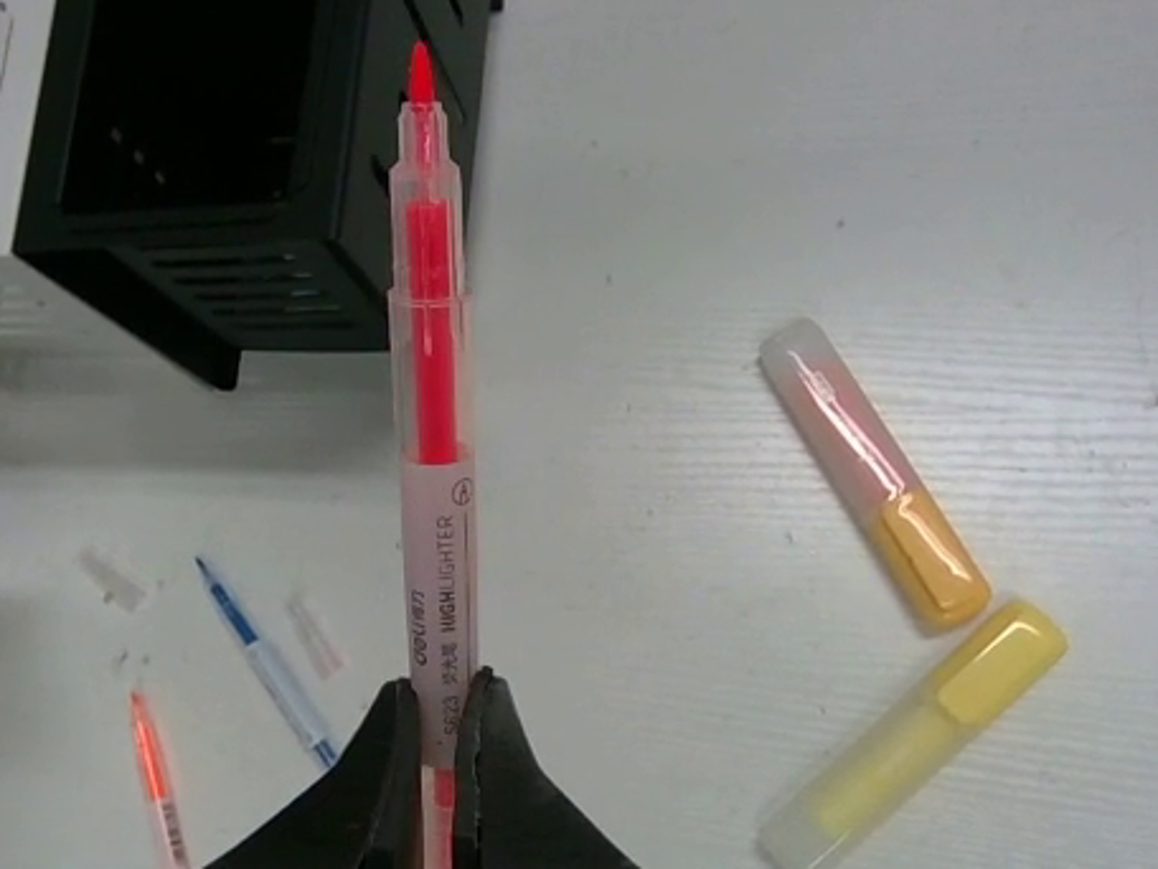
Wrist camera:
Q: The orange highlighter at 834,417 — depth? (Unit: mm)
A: approximately 351 millimeters
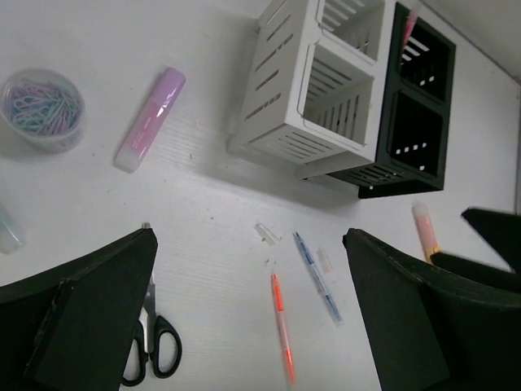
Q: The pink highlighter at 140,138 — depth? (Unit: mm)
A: approximately 324 millimeters
